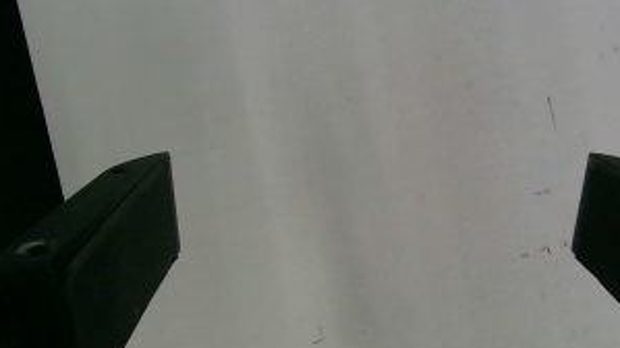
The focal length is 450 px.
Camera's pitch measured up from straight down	2 deg
